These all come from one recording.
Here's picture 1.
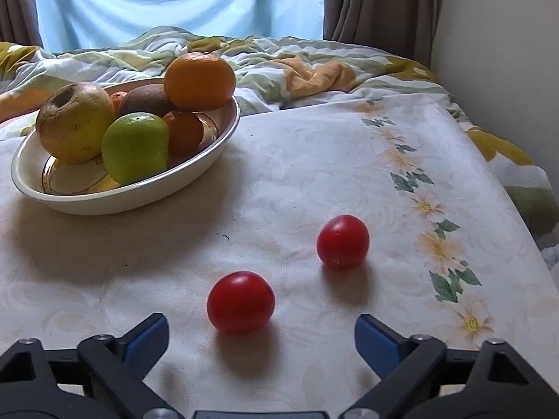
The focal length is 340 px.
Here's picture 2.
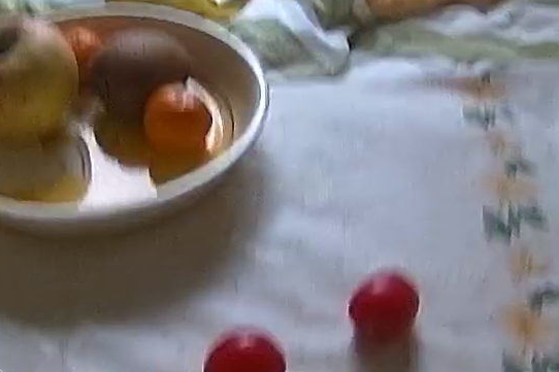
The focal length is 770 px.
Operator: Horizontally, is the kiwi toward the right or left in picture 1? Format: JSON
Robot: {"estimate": "left"}
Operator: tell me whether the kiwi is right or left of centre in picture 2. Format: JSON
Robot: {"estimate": "left"}
